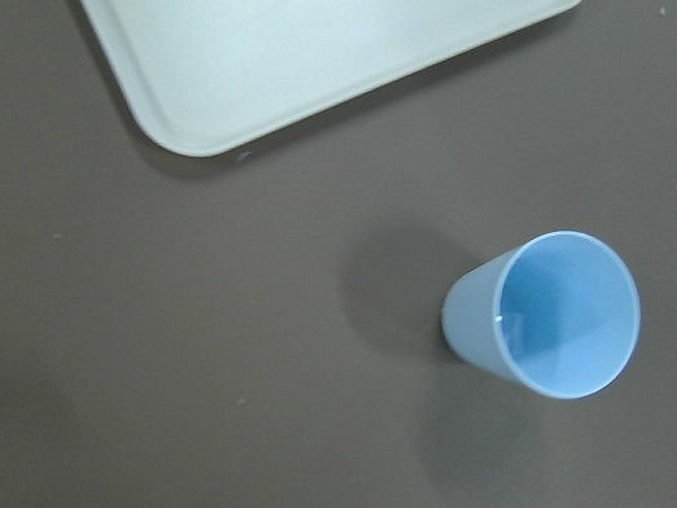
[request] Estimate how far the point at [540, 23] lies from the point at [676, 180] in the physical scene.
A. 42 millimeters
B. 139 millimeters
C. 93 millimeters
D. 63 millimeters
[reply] B.
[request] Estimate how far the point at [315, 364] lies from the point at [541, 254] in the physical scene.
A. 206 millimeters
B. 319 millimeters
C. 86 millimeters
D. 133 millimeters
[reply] D.
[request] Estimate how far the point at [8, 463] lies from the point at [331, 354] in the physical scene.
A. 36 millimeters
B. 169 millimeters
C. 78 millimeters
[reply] B.
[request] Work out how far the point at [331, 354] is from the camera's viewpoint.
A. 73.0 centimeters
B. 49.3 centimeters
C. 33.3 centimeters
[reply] C.
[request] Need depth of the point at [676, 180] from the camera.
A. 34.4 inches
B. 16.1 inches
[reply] B.
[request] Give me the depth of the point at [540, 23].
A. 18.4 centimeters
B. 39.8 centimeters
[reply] B.
